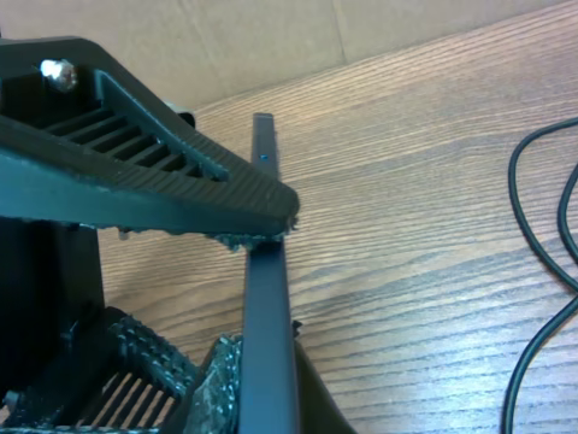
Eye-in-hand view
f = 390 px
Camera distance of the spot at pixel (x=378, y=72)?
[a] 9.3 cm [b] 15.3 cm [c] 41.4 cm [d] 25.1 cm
c
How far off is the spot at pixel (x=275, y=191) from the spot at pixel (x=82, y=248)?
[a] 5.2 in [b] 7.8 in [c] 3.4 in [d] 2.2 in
c
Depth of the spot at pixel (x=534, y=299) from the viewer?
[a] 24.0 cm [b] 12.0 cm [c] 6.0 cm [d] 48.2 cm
a
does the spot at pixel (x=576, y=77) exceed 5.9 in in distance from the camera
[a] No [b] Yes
b
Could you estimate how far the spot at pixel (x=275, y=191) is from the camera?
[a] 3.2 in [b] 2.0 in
a
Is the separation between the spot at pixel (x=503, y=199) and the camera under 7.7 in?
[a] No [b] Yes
a
